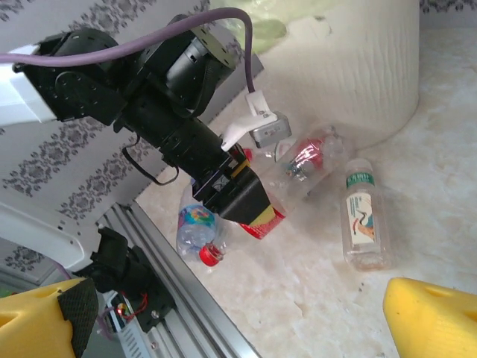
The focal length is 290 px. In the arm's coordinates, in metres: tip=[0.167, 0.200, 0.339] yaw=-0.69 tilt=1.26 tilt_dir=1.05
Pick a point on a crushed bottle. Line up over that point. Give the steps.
Crushed bottle: at (309, 160)
Going straight down, the gripper lands: below the image
Gap right in the image ≈ -0.003 m
Gap up in the image ≈ 0.309 m
Image right, in the arm's axes = (cos(yaw), sin(yaw)) = (cos(-0.69), sin(-0.69)) = (0.771, -0.637)
Image up, in the arm's axes = (-sin(yaw), cos(yaw)) = (0.637, 0.771)
Move = gap right × image right + gap up × image up = -0.003 × (0.771, -0.637) + 0.309 × (0.637, 0.771) = (0.195, 0.240) m
New position = tip + move = (0.167, 0.200) + (0.195, 0.240) = (0.362, 0.440) m
Length of the move = √(0.195² + 0.240²) = 0.309 m
Lined up already (within 0.02 m)? 0.309 ≥ 0.02, so no
